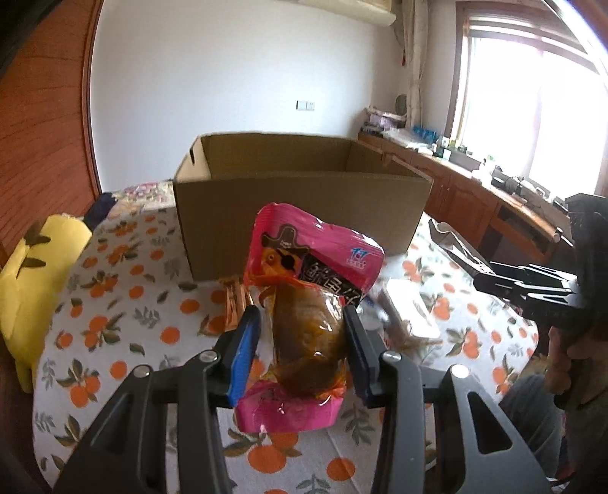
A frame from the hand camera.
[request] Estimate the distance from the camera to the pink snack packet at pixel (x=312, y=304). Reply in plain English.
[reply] Approximately 99 mm.
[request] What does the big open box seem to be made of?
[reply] Brown cardboard
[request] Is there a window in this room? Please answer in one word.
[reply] Yes
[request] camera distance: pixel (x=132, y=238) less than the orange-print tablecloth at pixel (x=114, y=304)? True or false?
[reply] false
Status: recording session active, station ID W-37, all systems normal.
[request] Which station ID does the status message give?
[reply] W-37
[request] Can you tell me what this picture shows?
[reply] A black gripper holds a pink snack packet above a fruit-patterned cloth, with an open cardboard box behind it and another black gripper held by a person at the right.
